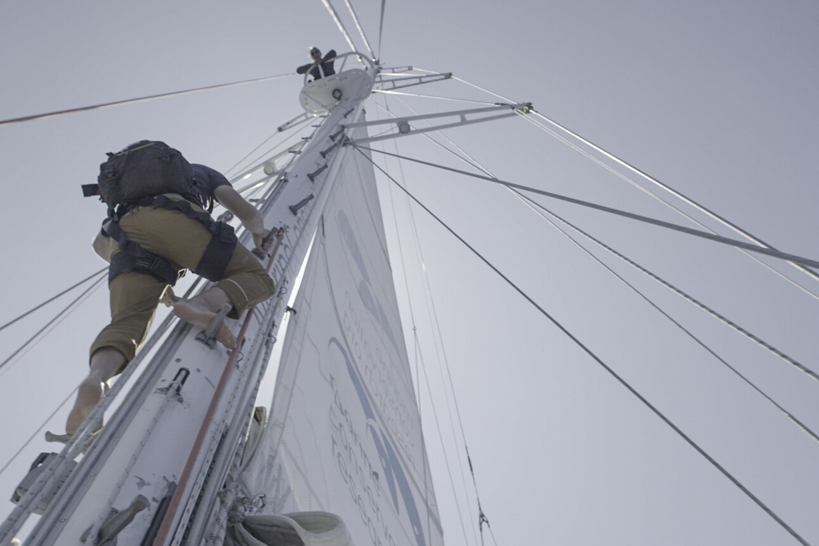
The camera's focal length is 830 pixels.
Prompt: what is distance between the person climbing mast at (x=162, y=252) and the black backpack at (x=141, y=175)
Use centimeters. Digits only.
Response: 27

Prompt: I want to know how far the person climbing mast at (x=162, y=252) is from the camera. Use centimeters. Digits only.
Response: 286

